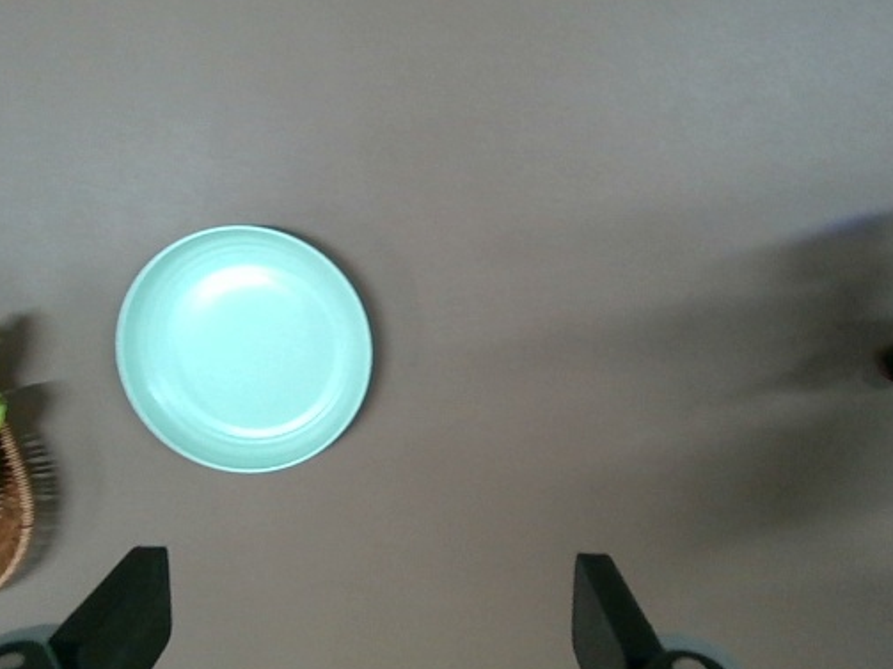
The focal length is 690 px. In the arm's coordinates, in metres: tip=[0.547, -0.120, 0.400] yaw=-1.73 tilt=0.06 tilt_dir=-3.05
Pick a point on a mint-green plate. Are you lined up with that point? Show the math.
Mint-green plate: at (245, 346)
Where the gripper would land: (396, 337)
Error right in the image ≈ -0.122 m
Error up in the image ≈ -0.003 m
Image right, in the arm's axes = (cos(yaw), sin(yaw)) = (cos(-1.73), sin(-1.73)) = (-0.159, -0.987)
Image up, in the arm's axes = (-sin(yaw), cos(yaw)) = (0.987, -0.159)
Move = error right × image right + error up × image up = -0.122 × (-0.159, -0.987) + (-0.003) × (0.987, -0.159) = (0.016, 0.121) m
New position = tip + move = (0.547, -0.120) + (0.016, 0.121) = (0.563, 0.001) m
Length of the move = √(0.016² + 0.121²) = 0.122 m
Lined up (within 0.02 m)? 0.122 ≥ 0.02, so no
